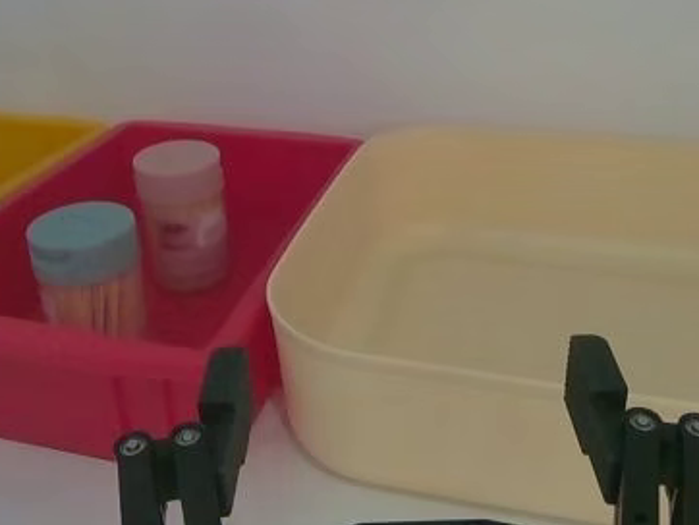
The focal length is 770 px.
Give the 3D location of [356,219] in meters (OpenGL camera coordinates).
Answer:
(0.004, 0.026, -0.455)

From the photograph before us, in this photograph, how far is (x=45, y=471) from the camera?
347mm

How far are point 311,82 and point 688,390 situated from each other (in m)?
0.317

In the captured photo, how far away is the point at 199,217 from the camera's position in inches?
17.27

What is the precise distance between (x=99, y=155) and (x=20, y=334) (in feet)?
0.663

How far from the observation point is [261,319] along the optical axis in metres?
0.333

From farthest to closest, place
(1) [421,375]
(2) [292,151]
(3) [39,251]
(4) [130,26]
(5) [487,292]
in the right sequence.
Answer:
1. (4) [130,26]
2. (2) [292,151]
3. (5) [487,292]
4. (3) [39,251]
5. (1) [421,375]

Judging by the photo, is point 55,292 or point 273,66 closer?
point 55,292

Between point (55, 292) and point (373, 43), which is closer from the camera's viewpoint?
point (55, 292)

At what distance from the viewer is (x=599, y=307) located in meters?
0.445

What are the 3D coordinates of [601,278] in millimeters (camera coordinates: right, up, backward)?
(157, -10, -471)

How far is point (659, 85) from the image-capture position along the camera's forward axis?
1.571 feet

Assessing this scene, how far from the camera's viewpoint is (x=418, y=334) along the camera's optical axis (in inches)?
16.83

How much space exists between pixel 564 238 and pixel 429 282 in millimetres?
102

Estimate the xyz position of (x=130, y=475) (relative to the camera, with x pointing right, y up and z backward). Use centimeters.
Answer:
(-4.0, -3.8, -14.3)

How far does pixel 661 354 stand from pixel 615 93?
7.06 inches

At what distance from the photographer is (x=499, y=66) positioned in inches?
19.63

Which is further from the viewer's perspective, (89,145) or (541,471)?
(89,145)

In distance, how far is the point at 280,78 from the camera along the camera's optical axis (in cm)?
54.3

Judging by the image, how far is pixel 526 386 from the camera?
10.62 inches

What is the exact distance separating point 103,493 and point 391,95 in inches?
12.51

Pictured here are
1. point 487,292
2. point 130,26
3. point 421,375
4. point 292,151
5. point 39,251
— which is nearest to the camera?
point 421,375

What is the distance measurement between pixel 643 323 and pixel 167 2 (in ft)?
1.266
